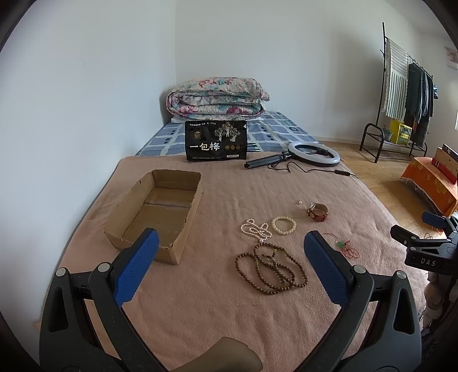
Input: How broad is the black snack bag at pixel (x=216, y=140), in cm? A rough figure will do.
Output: I'd say 15 centimetres.
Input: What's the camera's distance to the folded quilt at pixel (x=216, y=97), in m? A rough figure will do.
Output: Close to 1.17 metres.
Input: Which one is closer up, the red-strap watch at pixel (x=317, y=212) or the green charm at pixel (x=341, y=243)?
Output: the green charm
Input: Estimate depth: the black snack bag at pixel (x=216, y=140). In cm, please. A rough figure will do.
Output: 65 centimetres, roughly.
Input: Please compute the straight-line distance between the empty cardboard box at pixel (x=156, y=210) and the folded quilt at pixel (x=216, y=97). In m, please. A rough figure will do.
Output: Just about 1.00 metres.
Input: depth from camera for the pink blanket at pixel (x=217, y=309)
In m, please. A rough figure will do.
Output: Looks like 0.24 metres.
